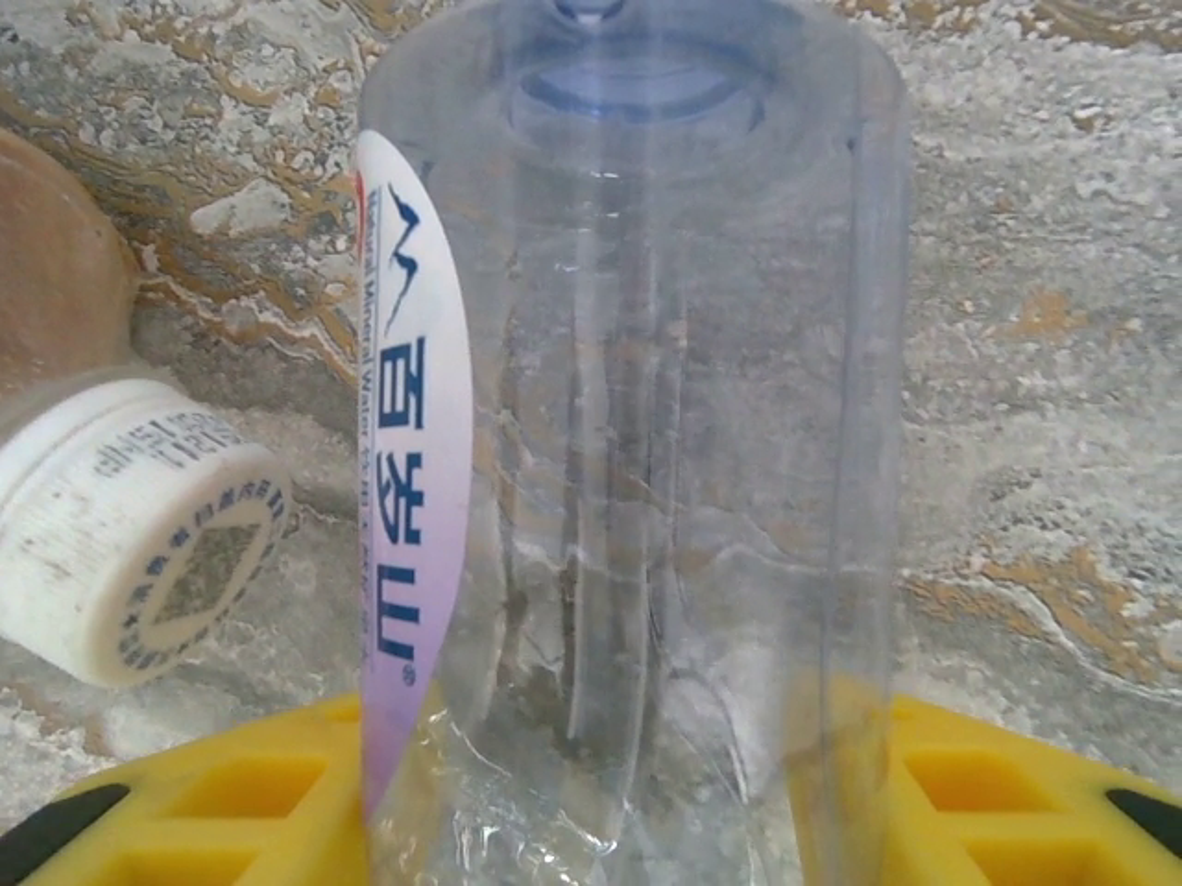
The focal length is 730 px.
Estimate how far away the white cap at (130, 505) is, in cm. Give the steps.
Real span ≈ 2.9 cm
Edges: (37, 653), (197, 402)
Span in the image = √((197 - 37)² + (653 - 402)²) = 298 px
Depth = focal length · real span / span in the image = 730 · 2.9 / 298 = 7.1 cm
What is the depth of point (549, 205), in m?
0.11
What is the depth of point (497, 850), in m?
0.11
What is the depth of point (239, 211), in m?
0.11
